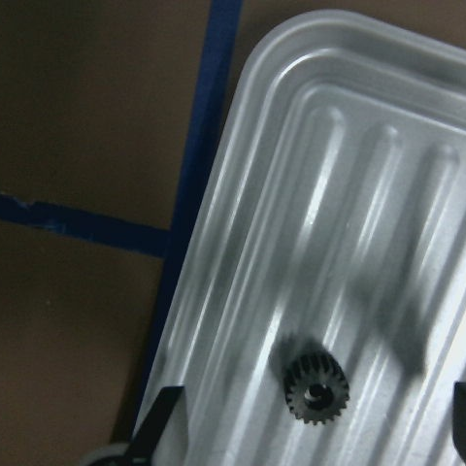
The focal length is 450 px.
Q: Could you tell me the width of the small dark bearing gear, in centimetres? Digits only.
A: 2.1
